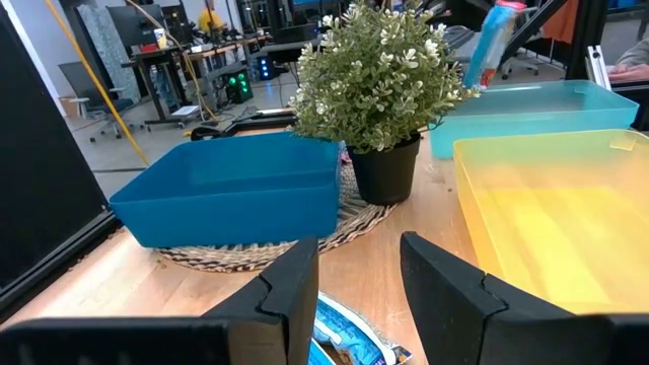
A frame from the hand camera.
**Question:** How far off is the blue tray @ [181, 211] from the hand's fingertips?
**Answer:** 28.8cm.

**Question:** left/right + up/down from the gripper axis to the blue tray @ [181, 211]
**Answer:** Left by 16.5cm / down by 8.7cm.

